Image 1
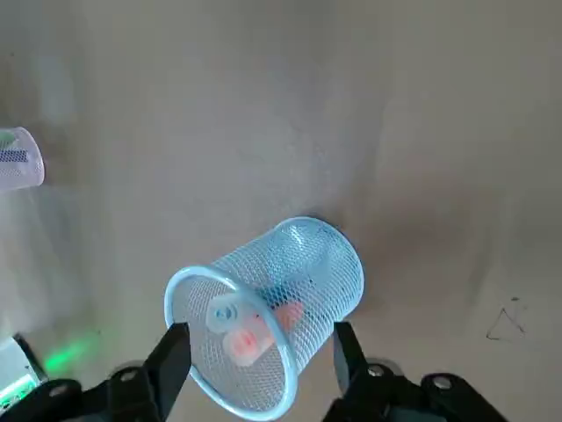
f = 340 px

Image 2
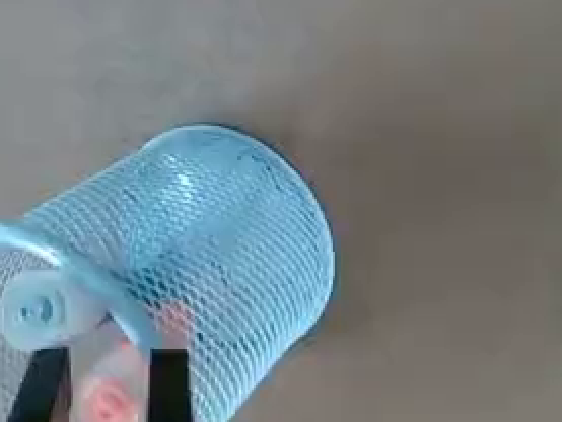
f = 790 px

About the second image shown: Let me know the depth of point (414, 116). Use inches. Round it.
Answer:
9 inches
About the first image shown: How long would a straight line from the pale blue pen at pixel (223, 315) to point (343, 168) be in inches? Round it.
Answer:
5 inches
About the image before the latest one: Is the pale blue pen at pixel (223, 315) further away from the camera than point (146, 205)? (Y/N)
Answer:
N
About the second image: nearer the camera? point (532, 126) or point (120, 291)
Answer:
point (120, 291)
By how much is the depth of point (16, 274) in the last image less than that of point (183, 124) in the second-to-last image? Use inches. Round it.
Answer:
4 inches
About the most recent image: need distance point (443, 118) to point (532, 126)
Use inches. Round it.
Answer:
1 inch
